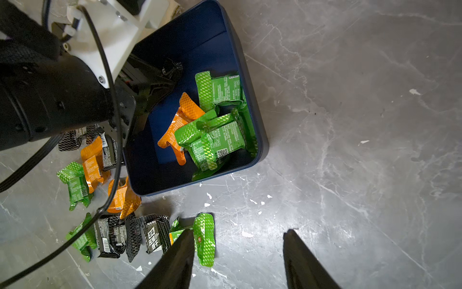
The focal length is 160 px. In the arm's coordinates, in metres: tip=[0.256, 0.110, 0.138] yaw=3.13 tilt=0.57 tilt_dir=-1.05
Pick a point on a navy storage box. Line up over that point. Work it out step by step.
Navy storage box: pixel (154, 172)
Where the gripper would land: (265, 187)
Error right in the image ≈ -0.175 m
Error up in the image ≈ 0.012 m
Image right, in the arm's axes = (cos(yaw), sin(yaw)) = (cos(3.13), sin(3.13)) = (-1.000, 0.012)
Image up, in the arm's axes = (-sin(yaw), cos(yaw)) = (-0.012, -1.000)
Move = error right × image right + error up × image up = -0.175 × (-1.000, 0.012) + 0.012 × (-0.012, -1.000) = (0.175, -0.014) m
Target = tip + move = (0.256, 0.110) + (0.175, -0.014) = (0.431, 0.096) m
Length of the move = √(0.175² + (-0.014)²) = 0.176 m
Lined up already (within 0.02 m)? 0.176 ≥ 0.02, so no
